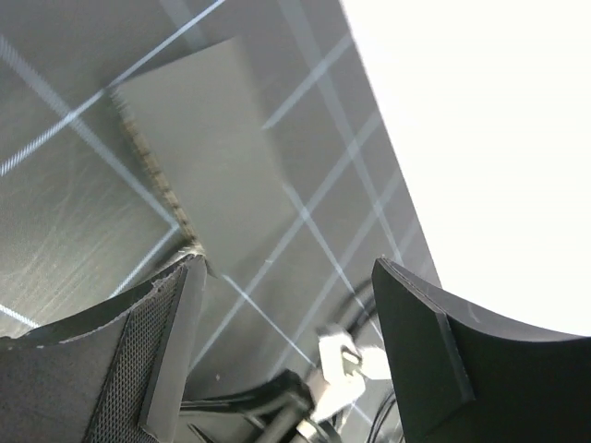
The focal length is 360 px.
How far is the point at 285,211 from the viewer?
341 millimetres

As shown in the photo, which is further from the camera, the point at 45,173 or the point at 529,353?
the point at 45,173

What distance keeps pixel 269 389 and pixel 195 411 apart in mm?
60

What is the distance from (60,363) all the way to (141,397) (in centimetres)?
3.8

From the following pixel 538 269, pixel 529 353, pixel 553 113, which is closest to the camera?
pixel 529 353

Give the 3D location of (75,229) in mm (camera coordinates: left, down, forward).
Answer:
(146, 4, 237)

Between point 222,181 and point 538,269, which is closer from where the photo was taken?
point 222,181

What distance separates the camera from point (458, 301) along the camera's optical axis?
0.098 meters

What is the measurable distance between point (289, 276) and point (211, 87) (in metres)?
0.213

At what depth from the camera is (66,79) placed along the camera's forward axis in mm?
221

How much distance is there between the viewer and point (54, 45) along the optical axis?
0.703 feet

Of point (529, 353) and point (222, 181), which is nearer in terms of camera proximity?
point (529, 353)

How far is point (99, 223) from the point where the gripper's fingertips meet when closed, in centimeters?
16.6

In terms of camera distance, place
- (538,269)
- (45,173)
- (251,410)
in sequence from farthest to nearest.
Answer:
(538,269) > (251,410) > (45,173)

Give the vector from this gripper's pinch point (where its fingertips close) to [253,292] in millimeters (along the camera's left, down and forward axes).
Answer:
(39, 50, 212)

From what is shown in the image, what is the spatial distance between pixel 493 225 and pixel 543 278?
0.434 ft

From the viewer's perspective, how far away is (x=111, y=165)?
0.812 feet

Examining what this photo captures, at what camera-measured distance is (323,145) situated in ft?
1.326

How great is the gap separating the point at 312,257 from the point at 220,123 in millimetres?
200

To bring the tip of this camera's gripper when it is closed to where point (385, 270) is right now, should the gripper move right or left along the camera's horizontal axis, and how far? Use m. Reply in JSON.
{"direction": "right", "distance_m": 0.036}

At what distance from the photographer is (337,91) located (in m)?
0.407

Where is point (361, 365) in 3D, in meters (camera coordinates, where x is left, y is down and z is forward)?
(-0.052, 0.114, 0.290)

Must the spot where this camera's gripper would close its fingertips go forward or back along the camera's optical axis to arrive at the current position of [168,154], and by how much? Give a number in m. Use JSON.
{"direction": "forward", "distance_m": 0.100}

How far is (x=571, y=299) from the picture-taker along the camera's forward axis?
0.579 metres

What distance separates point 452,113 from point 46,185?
420 millimetres

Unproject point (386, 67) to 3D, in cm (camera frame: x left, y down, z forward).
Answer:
(-10.9, -18.8, 43.6)

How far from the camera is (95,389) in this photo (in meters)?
0.069
